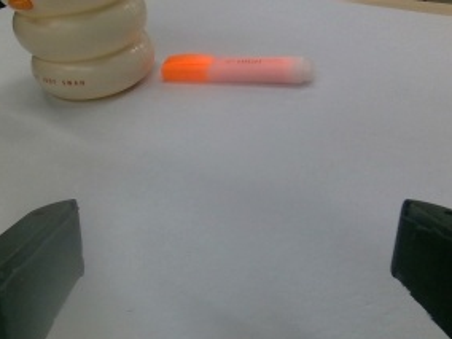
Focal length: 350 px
The distance from the camera to the cream cup is 24.3 centimeters.
Based on the photo, the length of the orange marker is estimated at 11.9 centimeters.
The direct distance between the orange marker located at (234, 67) and the cream cup located at (85, 48) works out to 11.1 centimeters.
The orange marker measures 2.0 centimeters across.
